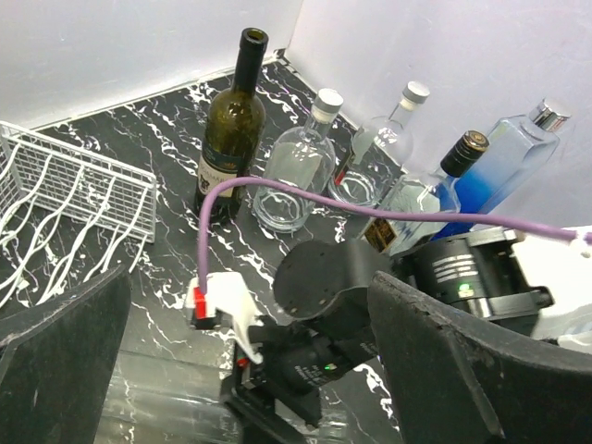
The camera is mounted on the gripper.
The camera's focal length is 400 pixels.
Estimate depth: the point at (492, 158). 51.1 cm
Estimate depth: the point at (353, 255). 25.7 cm
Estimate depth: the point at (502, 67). 67.9 cm
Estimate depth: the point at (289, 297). 26.9 cm
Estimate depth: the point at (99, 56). 63.8 cm
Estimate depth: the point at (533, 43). 64.0 cm
